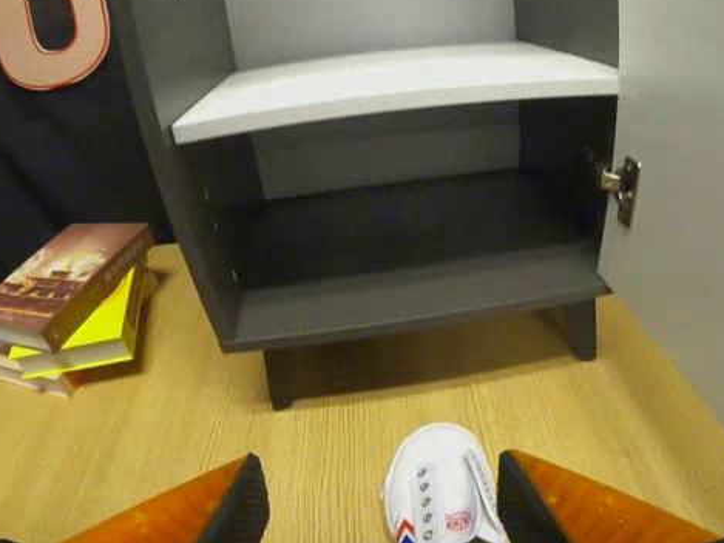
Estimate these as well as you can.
the spot at pixel (263, 139) observed depth:
0.623 m
the spot at pixel (337, 460) observed depth:
0.437 m
the spot at pixel (386, 48) observed depth:
0.530 m
the spot at pixel (476, 19) observed depth:
0.513 m
the spot at pixel (96, 400) observed depth:
0.533 m
the spot at pixel (391, 272) observed depth:
0.477 m
the spot at pixel (647, 57) distance from lens:
0.274 m
real distance the spot at pixel (337, 460) to the spot at pixel (476, 19):
0.566 m
